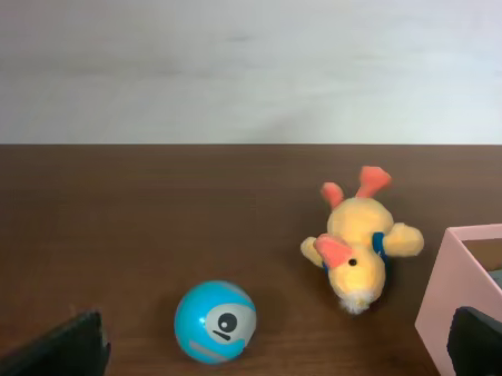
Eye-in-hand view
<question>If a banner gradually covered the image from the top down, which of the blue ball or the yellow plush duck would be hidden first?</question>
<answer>the yellow plush duck</answer>
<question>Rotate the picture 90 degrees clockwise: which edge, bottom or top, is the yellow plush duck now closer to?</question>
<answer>bottom</answer>
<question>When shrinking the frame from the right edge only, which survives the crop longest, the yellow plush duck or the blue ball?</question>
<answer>the blue ball</answer>
